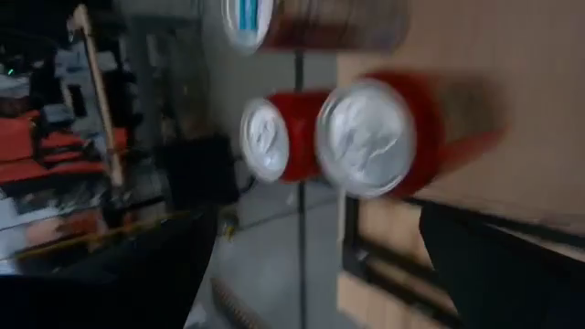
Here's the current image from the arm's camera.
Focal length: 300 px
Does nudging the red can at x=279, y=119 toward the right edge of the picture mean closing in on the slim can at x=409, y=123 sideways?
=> yes
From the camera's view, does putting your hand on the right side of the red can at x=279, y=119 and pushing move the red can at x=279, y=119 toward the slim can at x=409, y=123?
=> no
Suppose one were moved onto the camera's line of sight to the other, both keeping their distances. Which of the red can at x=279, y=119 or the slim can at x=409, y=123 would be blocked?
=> the red can
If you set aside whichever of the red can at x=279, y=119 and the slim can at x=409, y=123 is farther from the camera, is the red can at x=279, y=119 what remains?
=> no
